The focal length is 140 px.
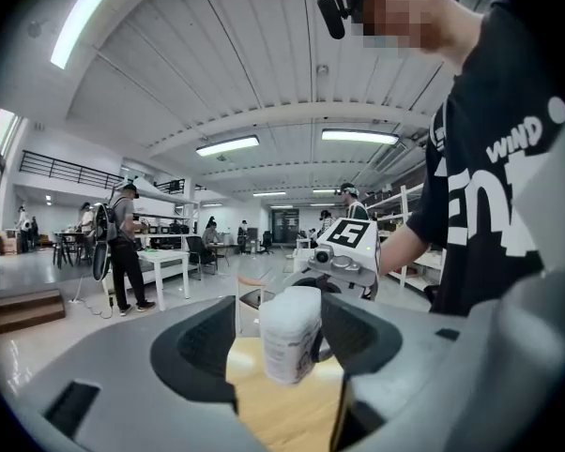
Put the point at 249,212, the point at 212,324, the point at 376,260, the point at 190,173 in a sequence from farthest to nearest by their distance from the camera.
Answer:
the point at 249,212 → the point at 190,173 → the point at 376,260 → the point at 212,324

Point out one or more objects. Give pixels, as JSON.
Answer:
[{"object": "container", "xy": [291, 333]}]

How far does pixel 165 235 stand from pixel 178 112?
7.430 feet

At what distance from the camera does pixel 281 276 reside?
3.320m

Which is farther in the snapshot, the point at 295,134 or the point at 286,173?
the point at 286,173

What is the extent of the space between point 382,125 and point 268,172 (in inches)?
112.43

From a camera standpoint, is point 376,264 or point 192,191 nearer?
point 376,264

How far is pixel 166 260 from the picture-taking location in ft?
5.135

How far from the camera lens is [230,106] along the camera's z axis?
63.73 inches

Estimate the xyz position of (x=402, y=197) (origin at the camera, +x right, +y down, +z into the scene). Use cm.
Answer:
(236.3, -56.7, 230.5)

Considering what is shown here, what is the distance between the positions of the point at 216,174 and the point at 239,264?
2.869 metres

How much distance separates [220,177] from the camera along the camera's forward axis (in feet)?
12.829

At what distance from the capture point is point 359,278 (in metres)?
0.171

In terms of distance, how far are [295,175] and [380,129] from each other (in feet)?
8.840

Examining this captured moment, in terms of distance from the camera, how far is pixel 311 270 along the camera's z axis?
21.8 cm

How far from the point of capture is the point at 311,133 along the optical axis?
233.2cm

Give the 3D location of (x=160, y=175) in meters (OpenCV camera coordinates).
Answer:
(-6.462, -2.713, 5.896)

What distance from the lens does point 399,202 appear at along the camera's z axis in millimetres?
2896
